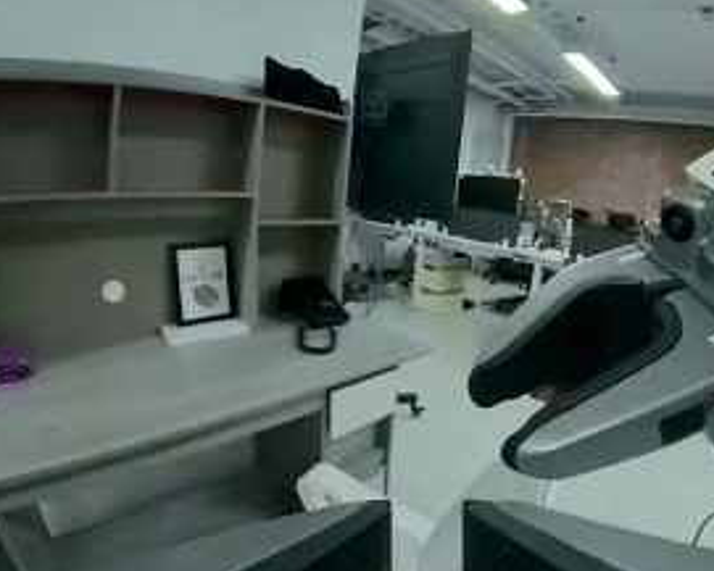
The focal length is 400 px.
From the lens, the spot at column 681, row 306 is about 128 mm away.
In terms of distance to the camera, between the spot at column 646, row 301 and the spot at column 483, row 432 the larger belongs to the spot at column 483, row 432.
Looking through the camera, the spot at column 164, row 203 is about 901 mm away.
Of the spot at column 504, row 303 and the spot at column 204, row 196, the camera is closer to the spot at column 204, row 196.
Taking depth into account, the spot at column 204, row 196 and the spot at column 549, row 209 are 2572 mm apart.
The camera is separated from the spot at column 549, row 209 by 2701 mm.
Straight-line distance, the spot at column 681, row 306 to the spot at column 504, row 303: 4079 mm.
